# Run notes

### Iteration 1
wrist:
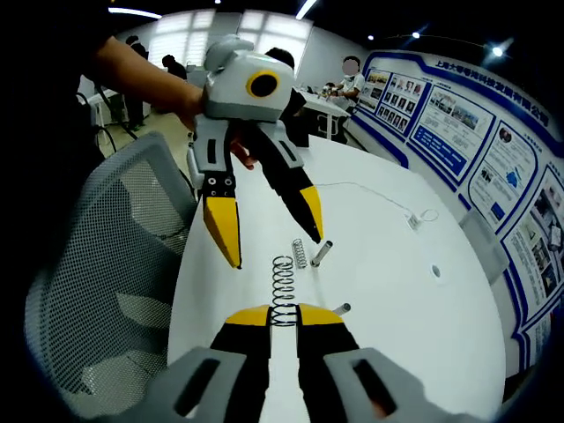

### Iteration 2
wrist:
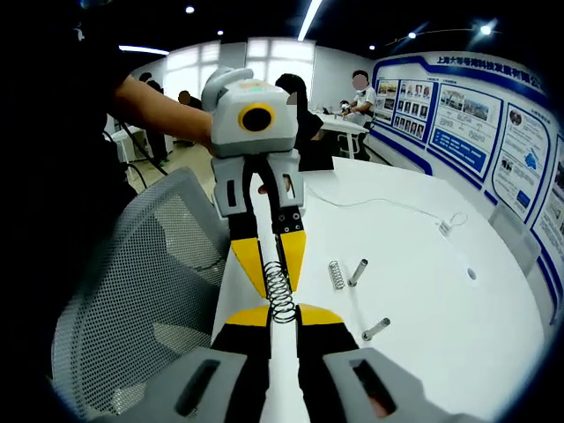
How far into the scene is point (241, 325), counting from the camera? 7.7cm.
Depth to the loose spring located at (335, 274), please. 29.2cm.
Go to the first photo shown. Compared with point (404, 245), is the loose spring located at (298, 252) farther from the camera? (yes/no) No.
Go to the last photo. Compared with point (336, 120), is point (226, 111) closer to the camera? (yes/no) Yes.
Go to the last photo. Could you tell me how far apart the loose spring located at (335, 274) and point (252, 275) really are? 20.0cm.
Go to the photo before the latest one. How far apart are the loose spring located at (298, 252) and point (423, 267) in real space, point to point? 35.3cm.
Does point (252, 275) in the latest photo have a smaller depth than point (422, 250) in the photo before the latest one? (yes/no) Yes.
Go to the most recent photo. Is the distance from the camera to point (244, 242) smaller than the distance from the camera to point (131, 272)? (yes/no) Yes.
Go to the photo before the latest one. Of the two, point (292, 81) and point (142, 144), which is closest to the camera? Point (292, 81).
